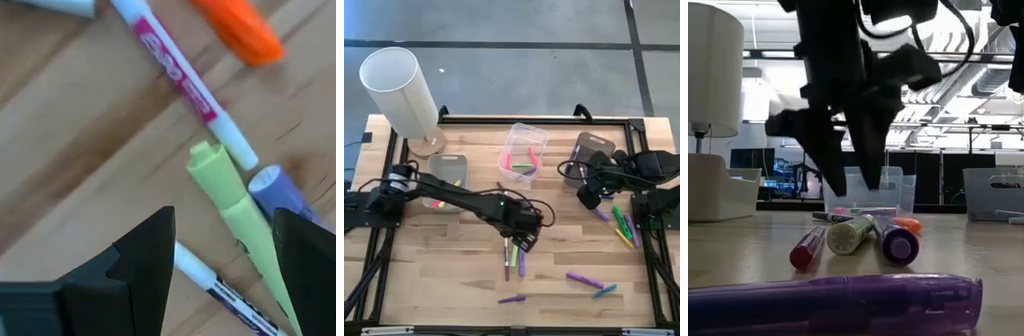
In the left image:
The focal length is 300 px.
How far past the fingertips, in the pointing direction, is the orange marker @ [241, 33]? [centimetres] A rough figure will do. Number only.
4
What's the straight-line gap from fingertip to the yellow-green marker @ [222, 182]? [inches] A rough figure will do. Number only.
1
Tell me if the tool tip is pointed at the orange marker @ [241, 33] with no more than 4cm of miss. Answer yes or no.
No
